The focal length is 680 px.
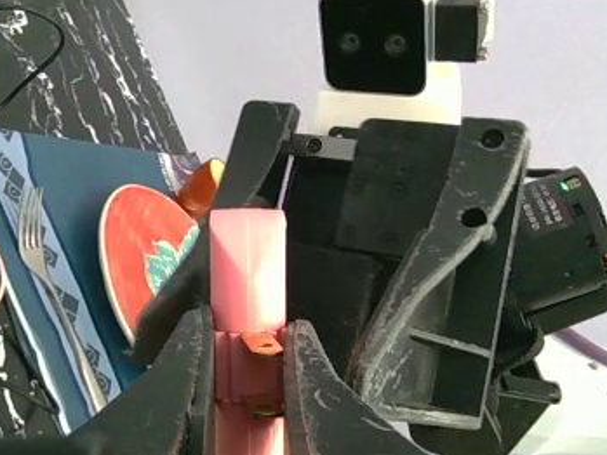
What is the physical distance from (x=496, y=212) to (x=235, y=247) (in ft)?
0.335

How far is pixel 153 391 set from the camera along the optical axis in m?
0.098

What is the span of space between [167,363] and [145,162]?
0.637 m

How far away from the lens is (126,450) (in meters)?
0.076

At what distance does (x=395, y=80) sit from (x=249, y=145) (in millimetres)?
66

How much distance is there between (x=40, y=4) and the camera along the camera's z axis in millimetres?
680

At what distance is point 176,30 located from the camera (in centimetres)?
91.4

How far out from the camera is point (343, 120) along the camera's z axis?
0.907 ft

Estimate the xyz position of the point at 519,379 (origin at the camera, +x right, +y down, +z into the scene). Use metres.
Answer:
(0.110, 0.078, 0.350)

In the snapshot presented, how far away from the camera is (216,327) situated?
0.140m

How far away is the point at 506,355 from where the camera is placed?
1.079 ft

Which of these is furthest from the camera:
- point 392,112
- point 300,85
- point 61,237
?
point 300,85

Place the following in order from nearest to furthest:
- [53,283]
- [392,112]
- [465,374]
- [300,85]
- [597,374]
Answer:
[465,374] < [392,112] < [597,374] < [53,283] < [300,85]

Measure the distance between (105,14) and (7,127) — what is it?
0.328 meters

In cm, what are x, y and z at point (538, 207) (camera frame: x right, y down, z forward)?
(10.1, -0.8, 30.0)

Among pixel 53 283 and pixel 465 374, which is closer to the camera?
pixel 465 374

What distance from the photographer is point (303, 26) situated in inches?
34.06

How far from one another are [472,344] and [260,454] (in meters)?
0.101

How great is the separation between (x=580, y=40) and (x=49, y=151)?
0.581 metres

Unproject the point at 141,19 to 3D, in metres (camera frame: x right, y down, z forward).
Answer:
(-0.222, -0.284, 0.924)

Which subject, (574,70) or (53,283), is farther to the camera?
(574,70)

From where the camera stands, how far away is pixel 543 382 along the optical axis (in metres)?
0.353

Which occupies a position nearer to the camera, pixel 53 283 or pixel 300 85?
pixel 53 283
